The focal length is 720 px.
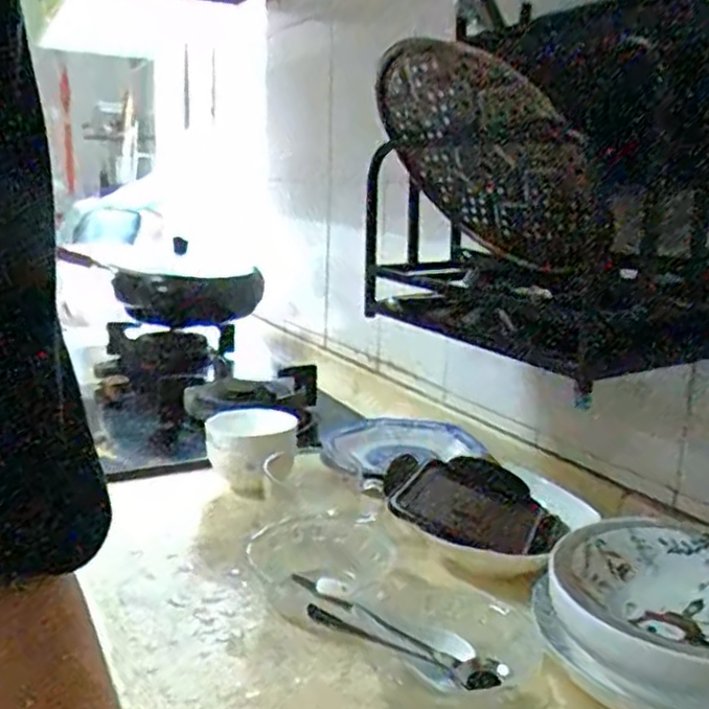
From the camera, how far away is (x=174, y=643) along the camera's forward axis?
57.6cm

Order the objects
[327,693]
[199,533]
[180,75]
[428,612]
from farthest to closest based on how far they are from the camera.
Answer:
[180,75], [199,533], [428,612], [327,693]

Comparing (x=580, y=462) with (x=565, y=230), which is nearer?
(x=565, y=230)

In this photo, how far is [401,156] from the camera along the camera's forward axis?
75.5 cm

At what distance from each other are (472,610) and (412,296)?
0.29m

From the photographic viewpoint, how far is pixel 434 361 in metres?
1.05

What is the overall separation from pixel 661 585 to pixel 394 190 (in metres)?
0.47

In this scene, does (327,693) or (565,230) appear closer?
(327,693)

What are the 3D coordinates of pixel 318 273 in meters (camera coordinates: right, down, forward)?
(-0.070, -0.158, 1.398)

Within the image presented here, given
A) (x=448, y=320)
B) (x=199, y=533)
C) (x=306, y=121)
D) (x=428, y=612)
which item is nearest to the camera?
(x=428, y=612)

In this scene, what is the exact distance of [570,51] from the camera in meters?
0.62

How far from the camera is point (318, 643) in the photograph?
585 millimetres

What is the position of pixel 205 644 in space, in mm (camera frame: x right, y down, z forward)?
(-120, 233, 576)

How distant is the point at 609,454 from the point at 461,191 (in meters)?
0.33

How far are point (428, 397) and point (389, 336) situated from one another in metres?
0.14

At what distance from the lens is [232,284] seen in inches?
53.76

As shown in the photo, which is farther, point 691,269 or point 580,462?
point 580,462

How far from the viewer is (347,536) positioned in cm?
70.1

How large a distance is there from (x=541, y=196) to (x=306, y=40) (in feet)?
2.86

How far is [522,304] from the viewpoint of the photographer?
29.99 inches

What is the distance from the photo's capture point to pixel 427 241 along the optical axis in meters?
0.87

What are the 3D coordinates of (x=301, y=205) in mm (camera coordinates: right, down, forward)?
(-105, -295, 1422)

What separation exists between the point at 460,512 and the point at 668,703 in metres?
0.28
